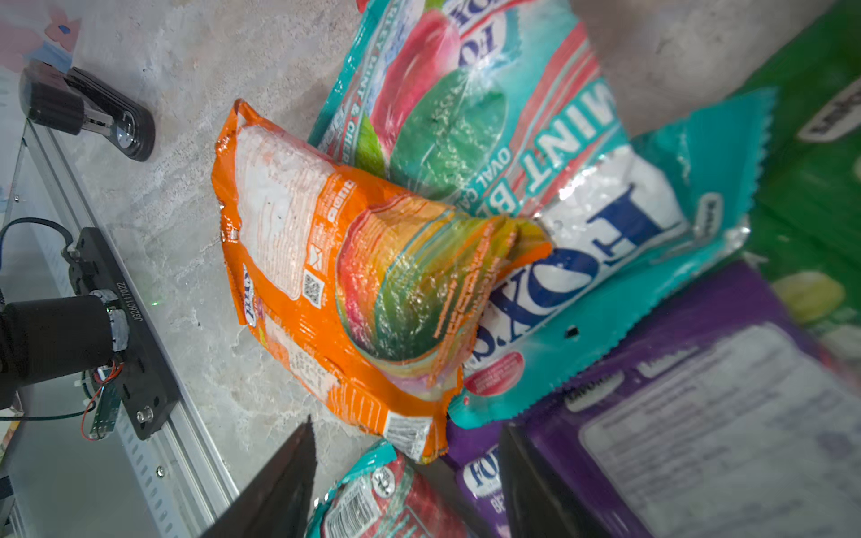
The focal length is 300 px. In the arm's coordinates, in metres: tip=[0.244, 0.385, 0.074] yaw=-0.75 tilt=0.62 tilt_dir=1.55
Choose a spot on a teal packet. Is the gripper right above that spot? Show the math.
Teal packet: pixel (706, 150)
Spot straight below the gripper: (428, 411)
Offset right in the picture ≈ 0.076 m
Offset up in the picture ≈ 0.078 m
Picture right, in the arm's axes = (cos(yaw), sin(yaw)) = (cos(-0.75), sin(-0.75)) = (0.732, -0.682)
Picture up, in the arm's axes = (-sin(yaw), cos(yaw)) = (0.682, 0.732)
Move = offset right × picture right + offset up × picture up = 0.076 × (0.732, -0.682) + 0.078 × (0.682, 0.732) = (0.109, 0.005) m
New position = tip + move = (0.244, 0.385) + (0.109, 0.005) = (0.353, 0.390) m
Length of the move = √(0.109² + 0.005²) = 0.109 m
Lined up (within 0.02 m)? 0.109 ≥ 0.02, so no
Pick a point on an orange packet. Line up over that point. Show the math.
Orange packet: pixel (363, 271)
Spot straight below the gripper: (428, 411)
Offset right in the picture ≈ -0.017 m
Offset up in the picture ≈ 0.049 m
Picture right, in the arm's axes = (cos(yaw), sin(yaw)) = (cos(-0.75), sin(-0.75)) = (0.732, -0.682)
Picture up, in the arm's axes = (-sin(yaw), cos(yaw)) = (0.682, 0.732)
Move = offset right × picture right + offset up × picture up = -0.017 × (0.732, -0.682) + 0.049 × (0.682, 0.732) = (0.021, 0.047) m
New position = tip + move = (0.244, 0.385) + (0.021, 0.047) = (0.265, 0.432) m
Length of the move = √(0.021² + 0.047²) = 0.051 m
Lined up before moving (within 0.02 m)? 0.051 ≥ 0.02, so no
